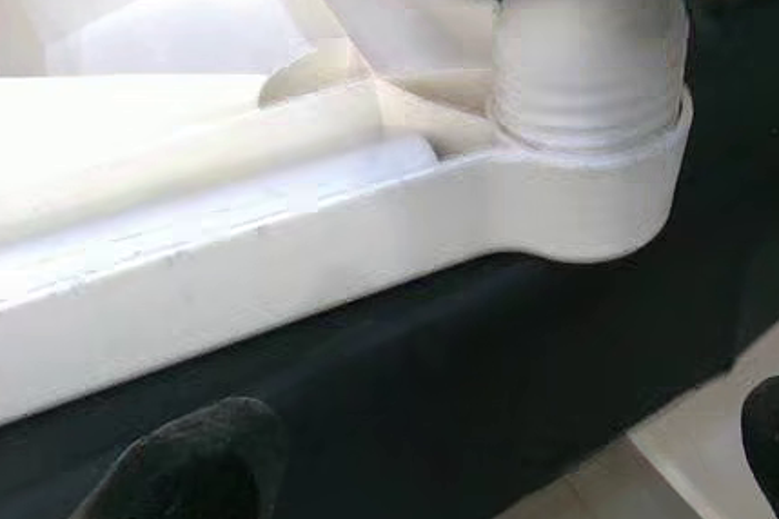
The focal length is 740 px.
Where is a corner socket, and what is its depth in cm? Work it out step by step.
Position in the image: (589, 129)
Edge pixels: (496, 53), (685, 53)
Span in the image = 685 - 496 = 189 px
Physical span: about 4.5 cm
Depth = focal length * physical span / span in the image = 740 * 4.5 / 189 = 17.6 cm
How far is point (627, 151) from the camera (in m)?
0.190
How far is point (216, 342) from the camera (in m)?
0.196
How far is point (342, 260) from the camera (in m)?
0.195
